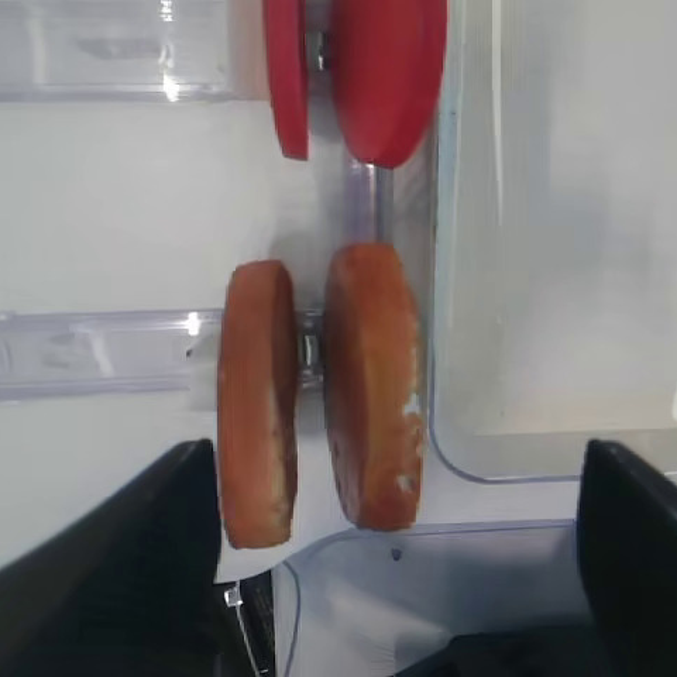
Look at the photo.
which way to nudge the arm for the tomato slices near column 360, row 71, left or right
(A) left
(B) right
(A)
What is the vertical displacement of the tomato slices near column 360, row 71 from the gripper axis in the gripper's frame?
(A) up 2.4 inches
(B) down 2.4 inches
(A)
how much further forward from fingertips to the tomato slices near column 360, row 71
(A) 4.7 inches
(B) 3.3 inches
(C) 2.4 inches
(A)
